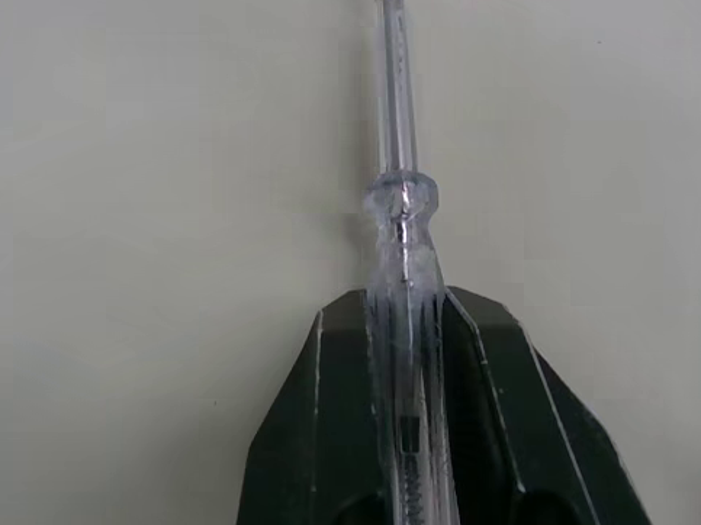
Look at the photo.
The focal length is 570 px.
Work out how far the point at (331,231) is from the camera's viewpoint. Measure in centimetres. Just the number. 10.3
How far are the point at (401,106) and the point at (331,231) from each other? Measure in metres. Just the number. 0.026
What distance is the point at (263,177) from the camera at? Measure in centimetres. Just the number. 10.7
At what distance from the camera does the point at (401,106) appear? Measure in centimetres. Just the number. 10.3
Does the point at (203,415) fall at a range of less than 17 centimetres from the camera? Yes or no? yes
